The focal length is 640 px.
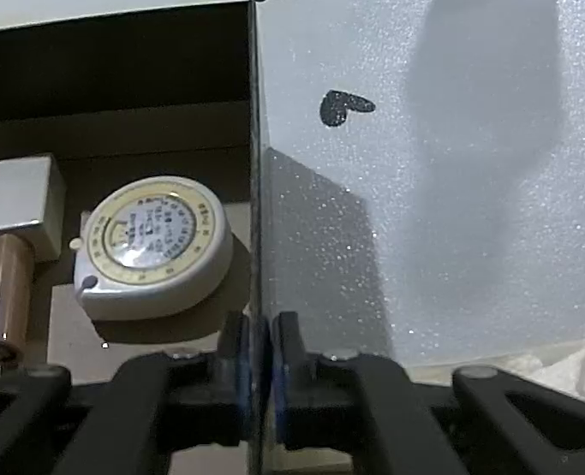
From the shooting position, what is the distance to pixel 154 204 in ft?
0.72

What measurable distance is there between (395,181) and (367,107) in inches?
1.88

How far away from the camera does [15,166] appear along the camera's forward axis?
232 mm

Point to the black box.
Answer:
(242,88)

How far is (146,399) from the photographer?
0.08 m

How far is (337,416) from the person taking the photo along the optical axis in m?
0.09

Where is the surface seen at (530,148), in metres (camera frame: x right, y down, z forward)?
(0.102, -0.036, 0.257)

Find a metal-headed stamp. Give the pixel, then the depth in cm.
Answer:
(12, 234), 21.4 cm

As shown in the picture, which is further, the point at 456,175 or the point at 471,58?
the point at 471,58

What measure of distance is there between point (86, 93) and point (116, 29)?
0.110 feet

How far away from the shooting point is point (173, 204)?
220 millimetres

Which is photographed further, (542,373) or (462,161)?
(462,161)

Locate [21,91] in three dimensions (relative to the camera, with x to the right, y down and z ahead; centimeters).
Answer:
(-11.0, -5.8, 23.7)

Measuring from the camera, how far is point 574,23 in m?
0.32

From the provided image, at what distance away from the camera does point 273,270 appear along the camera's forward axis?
8.78 inches

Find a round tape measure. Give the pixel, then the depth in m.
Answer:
(158, 251), 0.207 m

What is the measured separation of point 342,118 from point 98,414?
0.22 meters

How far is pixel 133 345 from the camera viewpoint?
0.671 feet

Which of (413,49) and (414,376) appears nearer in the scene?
(414,376)

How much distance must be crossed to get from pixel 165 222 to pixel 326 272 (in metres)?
0.06
